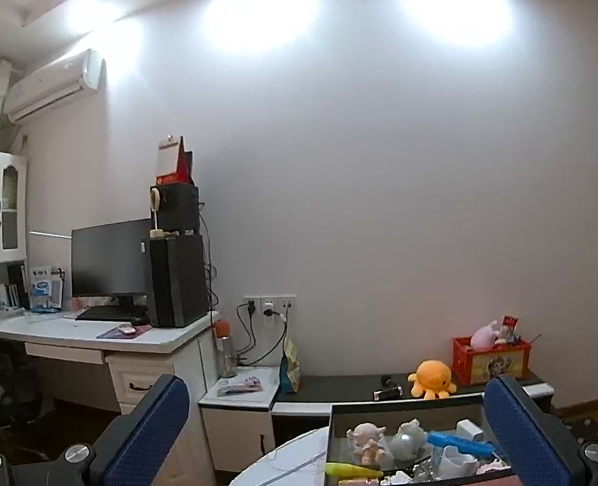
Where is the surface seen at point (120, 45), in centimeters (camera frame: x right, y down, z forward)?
(-113.1, -124.1, 177.7)

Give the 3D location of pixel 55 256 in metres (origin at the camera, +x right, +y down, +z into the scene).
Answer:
(-1.530, 0.051, 1.853)

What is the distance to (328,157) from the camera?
62.90 inches

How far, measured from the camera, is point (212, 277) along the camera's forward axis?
167.9cm

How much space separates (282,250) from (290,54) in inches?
38.63

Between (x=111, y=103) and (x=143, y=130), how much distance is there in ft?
1.13

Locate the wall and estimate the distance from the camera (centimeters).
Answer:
[458, 181], 151.7 centimeters

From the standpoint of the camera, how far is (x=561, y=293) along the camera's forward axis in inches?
56.75

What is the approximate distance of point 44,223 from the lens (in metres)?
1.86

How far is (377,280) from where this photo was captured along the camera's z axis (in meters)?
1.57

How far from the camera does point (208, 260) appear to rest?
167.4 cm

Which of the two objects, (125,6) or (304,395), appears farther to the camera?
(125,6)

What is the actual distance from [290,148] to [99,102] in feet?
4.10

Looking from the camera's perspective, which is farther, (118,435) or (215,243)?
(215,243)

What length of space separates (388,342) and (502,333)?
0.57 metres

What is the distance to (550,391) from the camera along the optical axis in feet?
3.58

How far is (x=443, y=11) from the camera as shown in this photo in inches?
59.23

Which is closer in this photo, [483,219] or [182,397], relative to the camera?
[182,397]
